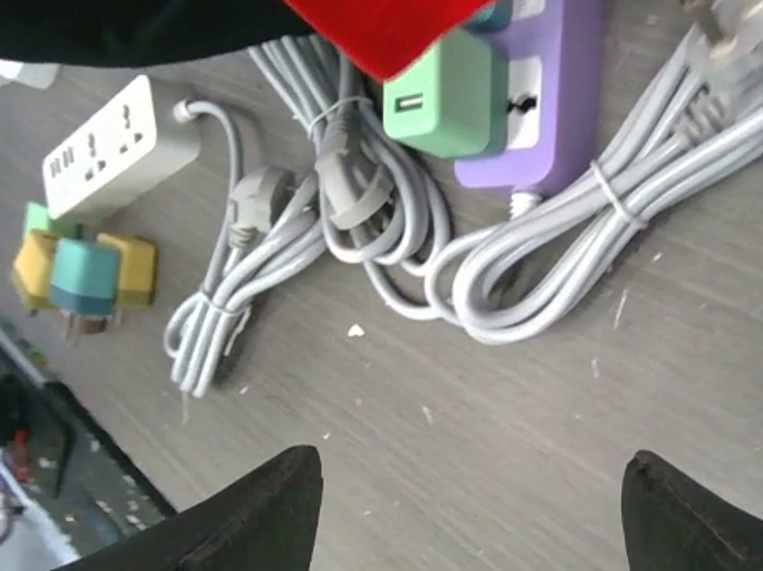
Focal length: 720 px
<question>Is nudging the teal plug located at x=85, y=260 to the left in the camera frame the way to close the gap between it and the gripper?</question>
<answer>no</answer>
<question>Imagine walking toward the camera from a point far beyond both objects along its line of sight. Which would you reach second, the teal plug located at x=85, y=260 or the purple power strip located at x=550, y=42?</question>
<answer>the purple power strip</answer>
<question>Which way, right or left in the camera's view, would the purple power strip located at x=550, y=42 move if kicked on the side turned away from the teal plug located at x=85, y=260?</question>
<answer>left</answer>
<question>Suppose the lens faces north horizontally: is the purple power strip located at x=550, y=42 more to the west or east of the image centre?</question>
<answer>east</answer>
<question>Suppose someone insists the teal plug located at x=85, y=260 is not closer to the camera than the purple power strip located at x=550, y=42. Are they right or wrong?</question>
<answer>right</answer>
